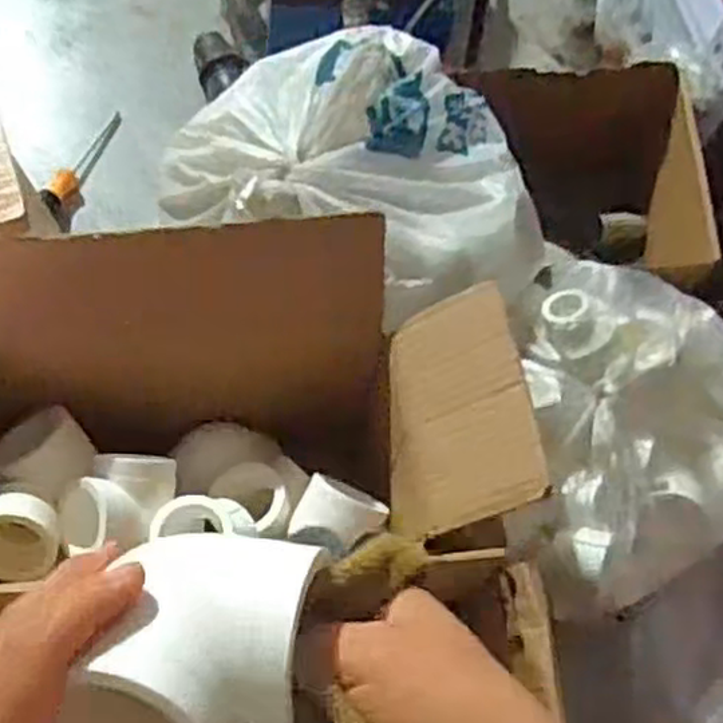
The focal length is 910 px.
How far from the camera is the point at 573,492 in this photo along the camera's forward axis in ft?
2.359

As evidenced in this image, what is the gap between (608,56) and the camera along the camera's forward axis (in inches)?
40.52

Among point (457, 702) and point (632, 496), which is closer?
point (457, 702)

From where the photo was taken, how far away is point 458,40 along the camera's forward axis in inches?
41.12

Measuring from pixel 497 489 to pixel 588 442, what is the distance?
13.3 centimetres

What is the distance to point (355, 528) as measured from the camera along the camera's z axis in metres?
0.693

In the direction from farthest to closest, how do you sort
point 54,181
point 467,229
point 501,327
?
1. point 54,181
2. point 467,229
3. point 501,327

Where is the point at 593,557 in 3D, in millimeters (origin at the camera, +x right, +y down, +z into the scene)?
(169, 147, 690)

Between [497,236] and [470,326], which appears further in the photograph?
[497,236]

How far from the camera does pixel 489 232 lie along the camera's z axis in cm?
72.5

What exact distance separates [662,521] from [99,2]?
0.818m

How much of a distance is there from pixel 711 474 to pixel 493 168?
29.3 centimetres

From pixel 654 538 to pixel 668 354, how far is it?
14.1 cm

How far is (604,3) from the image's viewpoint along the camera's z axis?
101.6cm

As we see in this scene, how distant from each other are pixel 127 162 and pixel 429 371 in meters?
0.495

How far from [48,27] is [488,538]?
2.522 ft

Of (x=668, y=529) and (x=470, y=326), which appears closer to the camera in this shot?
(x=470, y=326)

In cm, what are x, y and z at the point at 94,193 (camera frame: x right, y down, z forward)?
(-28.5, -17.7, 97.0)

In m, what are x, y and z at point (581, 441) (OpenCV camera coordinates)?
(0.164, 0.064, 0.723)

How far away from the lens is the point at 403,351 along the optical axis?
0.683 meters

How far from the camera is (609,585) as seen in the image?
73.4 cm

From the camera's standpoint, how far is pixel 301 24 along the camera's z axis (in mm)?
1016

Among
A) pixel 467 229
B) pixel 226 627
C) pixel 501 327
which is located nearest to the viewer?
pixel 226 627
